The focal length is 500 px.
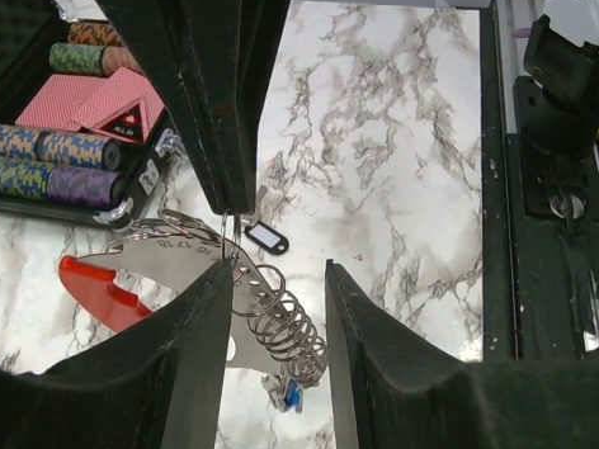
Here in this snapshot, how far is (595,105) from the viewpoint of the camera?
0.415m

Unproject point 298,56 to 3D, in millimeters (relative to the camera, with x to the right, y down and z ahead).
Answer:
(-1, -213, 625)

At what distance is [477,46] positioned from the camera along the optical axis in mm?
616

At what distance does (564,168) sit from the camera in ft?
1.579

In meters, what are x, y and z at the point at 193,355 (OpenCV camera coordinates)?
(-0.020, 0.025, 0.094)

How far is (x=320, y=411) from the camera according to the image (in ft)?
1.223

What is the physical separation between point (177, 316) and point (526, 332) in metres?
0.371

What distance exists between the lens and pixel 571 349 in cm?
39.0

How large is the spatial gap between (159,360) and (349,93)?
53.5 cm

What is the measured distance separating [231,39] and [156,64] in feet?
0.066

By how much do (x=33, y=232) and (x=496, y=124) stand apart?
49.3cm

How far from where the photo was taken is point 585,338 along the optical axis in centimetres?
39.4

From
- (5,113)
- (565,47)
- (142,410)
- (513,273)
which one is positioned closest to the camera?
(142,410)

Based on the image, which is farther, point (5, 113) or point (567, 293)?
point (5, 113)

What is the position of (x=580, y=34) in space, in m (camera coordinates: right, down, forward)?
(0.219, -0.148, 0.381)

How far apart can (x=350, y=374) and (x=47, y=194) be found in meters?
0.464

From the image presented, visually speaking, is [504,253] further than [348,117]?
No

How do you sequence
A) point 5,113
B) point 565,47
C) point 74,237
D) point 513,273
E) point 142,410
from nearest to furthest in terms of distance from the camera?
1. point 142,410
2. point 565,47
3. point 513,273
4. point 74,237
5. point 5,113

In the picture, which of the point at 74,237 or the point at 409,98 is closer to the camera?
the point at 74,237

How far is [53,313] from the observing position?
17.07 inches

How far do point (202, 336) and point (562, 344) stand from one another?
377mm

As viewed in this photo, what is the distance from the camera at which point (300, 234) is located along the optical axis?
1.533 feet

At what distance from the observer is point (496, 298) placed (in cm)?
42.4
